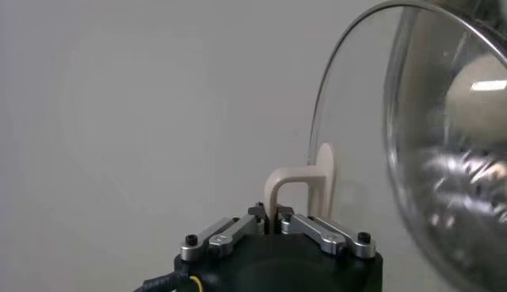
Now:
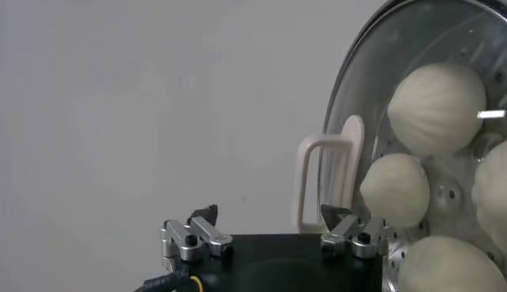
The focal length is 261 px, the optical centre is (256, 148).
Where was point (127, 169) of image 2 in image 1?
[177, 105]
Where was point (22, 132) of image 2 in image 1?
[79, 73]
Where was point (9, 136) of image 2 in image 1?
[68, 78]
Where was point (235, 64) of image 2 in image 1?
out of view
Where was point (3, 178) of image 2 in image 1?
[68, 118]
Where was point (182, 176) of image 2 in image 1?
[232, 111]
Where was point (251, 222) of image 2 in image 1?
[303, 157]
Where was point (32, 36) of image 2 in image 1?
out of view
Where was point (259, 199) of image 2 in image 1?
[312, 133]
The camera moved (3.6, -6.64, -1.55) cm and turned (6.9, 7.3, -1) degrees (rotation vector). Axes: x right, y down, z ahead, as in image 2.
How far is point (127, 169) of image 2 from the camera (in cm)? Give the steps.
Same point in image 1: (177, 105)
Lens distortion: small
Without the rotation = (177, 105) rotated by (-6.9, -7.3, 1) degrees = (141, 134)
Parallax in y = 134 - 169 = -35 px
Pixels from centre = 134 - 148 = -14 px
Depth = (focal length * move down - pixels from centre * move ahead) / parallax = (261 * (-6.64) - (-14) * (-1.55)) / (-35) = (-1733.04 - 21.7) / (-35) = -1754.74 / (-35) = 50.1 cm
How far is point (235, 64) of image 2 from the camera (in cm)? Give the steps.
Same point in image 1: out of view, so can't triangulate
Depth by eye ≈ 49.9 cm
